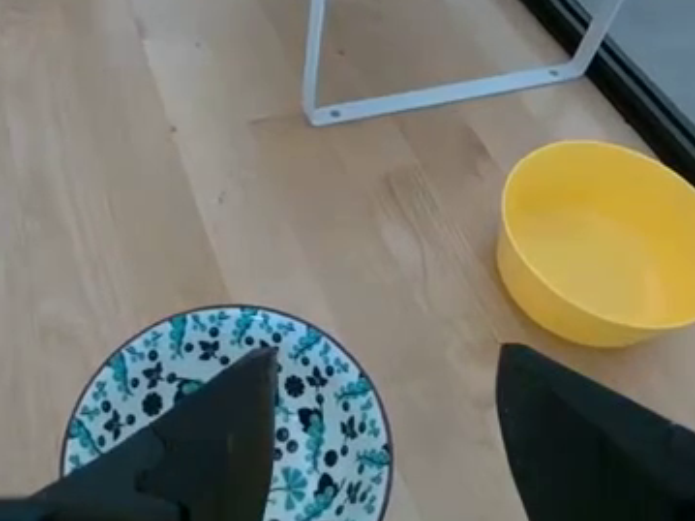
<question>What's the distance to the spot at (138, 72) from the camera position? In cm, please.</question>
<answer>The spot at (138, 72) appears at a camera distance of 41.4 cm.</answer>
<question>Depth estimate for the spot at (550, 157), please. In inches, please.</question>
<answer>Relative to the camera, the spot at (550, 157) sits at a depth of 13.9 in.</answer>
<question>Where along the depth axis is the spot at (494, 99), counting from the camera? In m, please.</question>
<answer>The camera sees the spot at (494, 99) at a depth of 0.441 m.</answer>
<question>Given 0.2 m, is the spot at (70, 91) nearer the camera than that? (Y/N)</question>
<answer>N</answer>
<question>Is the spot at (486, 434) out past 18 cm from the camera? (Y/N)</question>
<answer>Y</answer>
